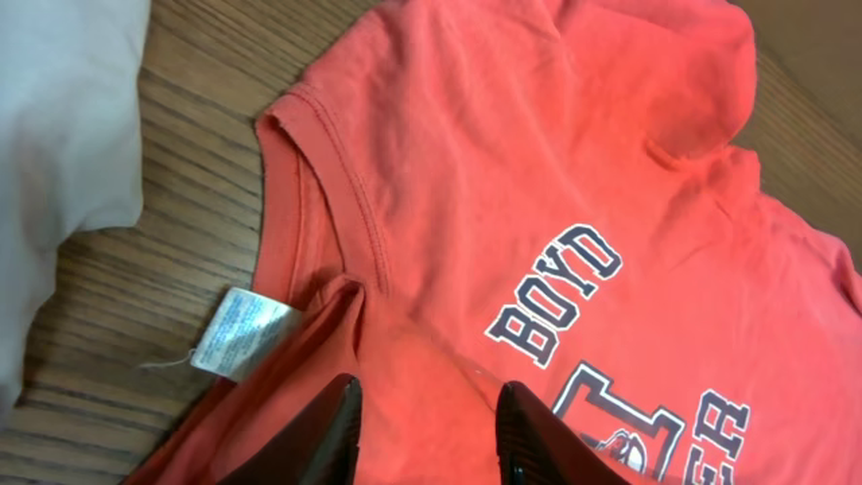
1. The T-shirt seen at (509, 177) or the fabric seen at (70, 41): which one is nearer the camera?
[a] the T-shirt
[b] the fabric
b
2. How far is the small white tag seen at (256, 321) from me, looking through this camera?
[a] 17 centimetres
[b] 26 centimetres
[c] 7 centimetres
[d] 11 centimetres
a
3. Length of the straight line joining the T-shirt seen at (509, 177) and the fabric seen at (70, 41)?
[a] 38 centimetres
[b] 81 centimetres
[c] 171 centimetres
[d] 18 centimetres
d
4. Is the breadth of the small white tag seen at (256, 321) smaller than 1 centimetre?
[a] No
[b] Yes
a
